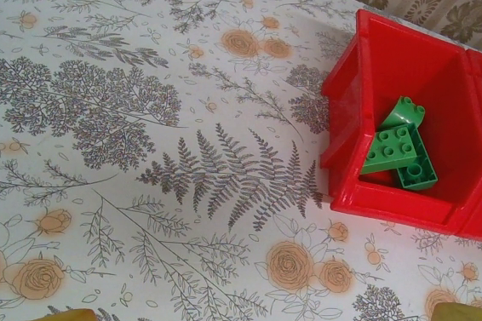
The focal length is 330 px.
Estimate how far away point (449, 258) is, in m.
0.31
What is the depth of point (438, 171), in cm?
31.2
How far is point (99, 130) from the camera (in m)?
0.27
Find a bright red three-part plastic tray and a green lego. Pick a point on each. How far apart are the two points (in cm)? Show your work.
Bright red three-part plastic tray: pixel (471, 94), depth ≈ 29.6 cm
Green lego: pixel (392, 151), depth ≈ 29.6 cm
Gap across the image ≈ 8.9 cm
Depth gap = 29.6 - 29.6 = 0.0 cm
Straight-line distance = √(gap across the image² + depth gap²) = √(8.9² + 0.0²) = 8.9 cm
